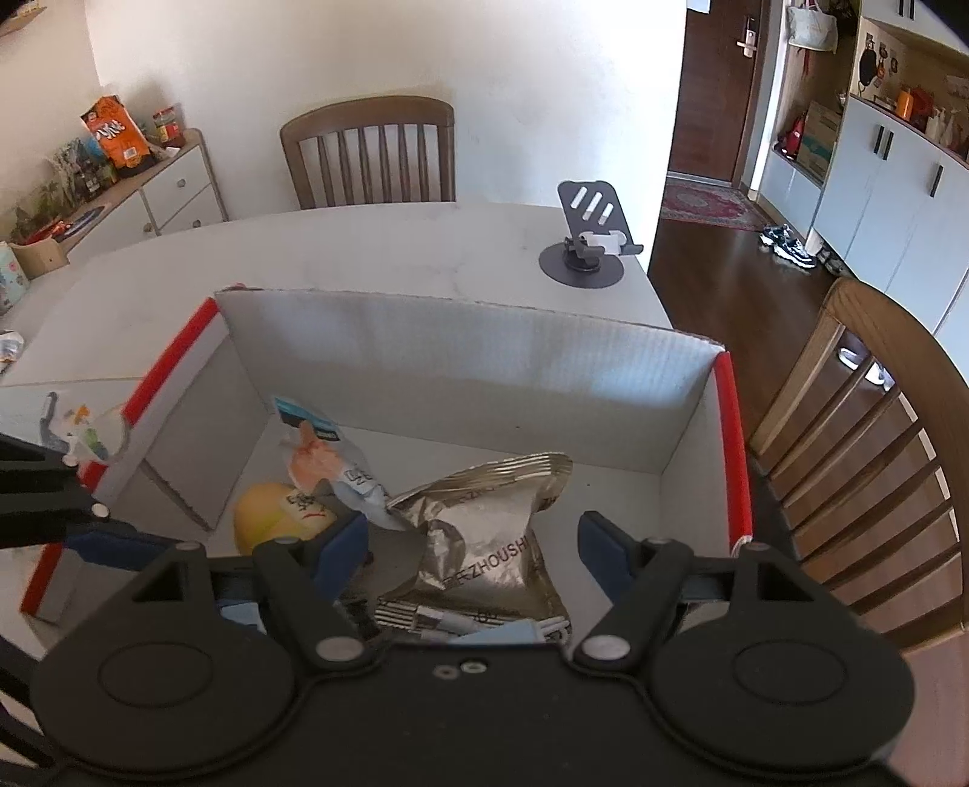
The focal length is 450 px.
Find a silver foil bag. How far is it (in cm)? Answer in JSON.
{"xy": [482, 559], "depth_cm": 19.6}
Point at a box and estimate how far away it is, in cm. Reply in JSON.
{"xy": [812, 146], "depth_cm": 154.3}
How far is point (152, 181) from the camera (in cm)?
78.7
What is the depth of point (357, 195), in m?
1.107
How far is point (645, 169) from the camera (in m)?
1.022
